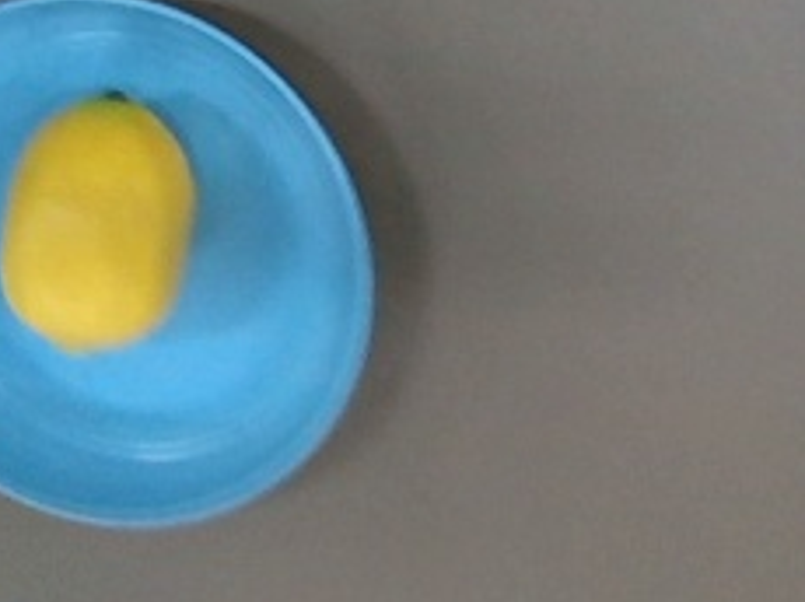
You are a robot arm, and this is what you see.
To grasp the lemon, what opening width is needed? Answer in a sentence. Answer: Measured across, the lemon comes to 59 mm.
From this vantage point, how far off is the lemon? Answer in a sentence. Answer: The distance between the lens and the lemon is 437 mm.
